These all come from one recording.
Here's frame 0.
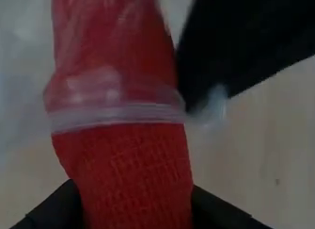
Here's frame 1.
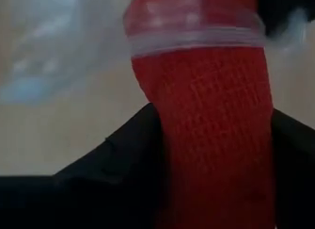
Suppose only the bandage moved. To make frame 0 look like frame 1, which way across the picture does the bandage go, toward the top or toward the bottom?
toward the top

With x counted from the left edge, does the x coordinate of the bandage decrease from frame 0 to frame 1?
no

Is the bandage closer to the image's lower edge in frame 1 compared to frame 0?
no

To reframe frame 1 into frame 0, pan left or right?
right

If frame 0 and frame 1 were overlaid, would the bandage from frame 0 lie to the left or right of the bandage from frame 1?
left

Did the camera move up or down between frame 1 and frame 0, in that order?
up

